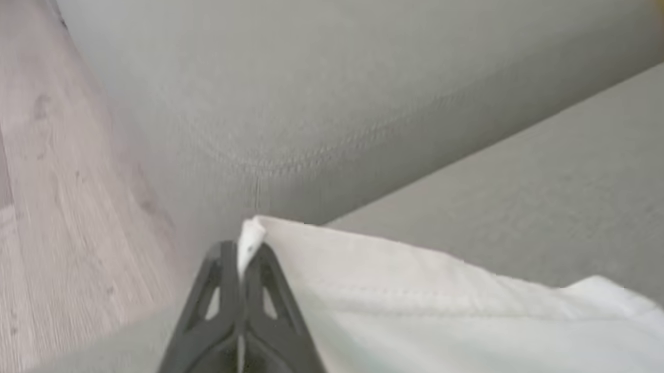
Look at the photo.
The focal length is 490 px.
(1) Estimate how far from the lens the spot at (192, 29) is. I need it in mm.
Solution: Approximately 583 millimeters.
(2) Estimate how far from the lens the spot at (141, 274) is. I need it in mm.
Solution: Approximately 761 millimeters.
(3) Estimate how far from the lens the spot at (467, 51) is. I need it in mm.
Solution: Approximately 506 millimeters.
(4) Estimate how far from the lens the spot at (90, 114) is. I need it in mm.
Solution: Approximately 1146 millimeters.
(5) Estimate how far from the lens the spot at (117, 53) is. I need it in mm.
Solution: Approximately 649 millimeters.
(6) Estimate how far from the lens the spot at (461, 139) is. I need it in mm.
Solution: Approximately 486 millimeters.
